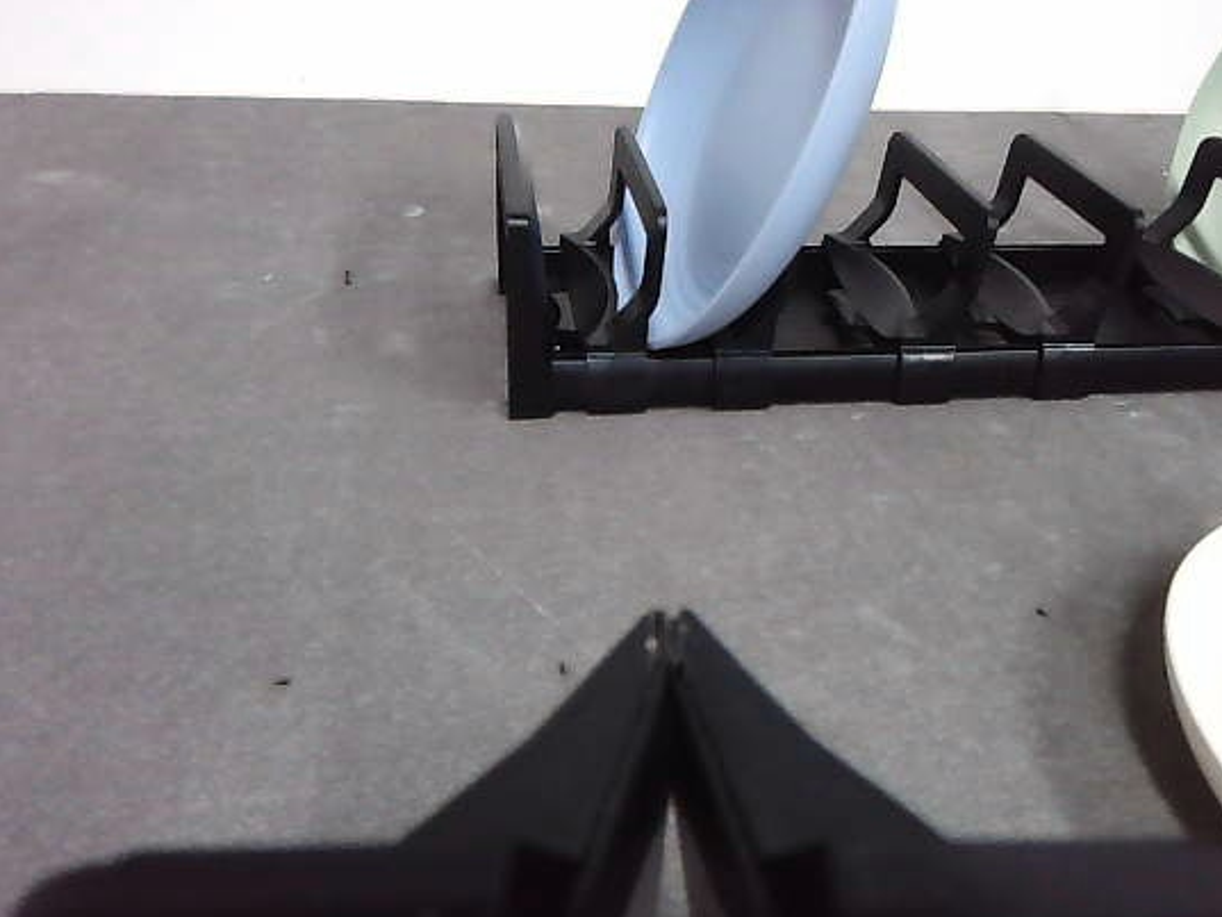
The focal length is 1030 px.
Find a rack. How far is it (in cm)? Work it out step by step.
Position in the image: (972, 315)
Opposite edges: (933, 156), (941, 402)
Apparent size = sqrt((941 - 933)^2 + (402 - 156)^2) = 246 px
True size ≈ 10.3 cm
Distance = focal length * true size / apparent size = 1030 * 10.3 / 246 = 43.1 cm
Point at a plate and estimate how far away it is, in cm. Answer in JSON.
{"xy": [765, 87], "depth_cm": 41.8}
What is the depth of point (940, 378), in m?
0.409
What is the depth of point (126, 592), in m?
0.291
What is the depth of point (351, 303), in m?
0.443
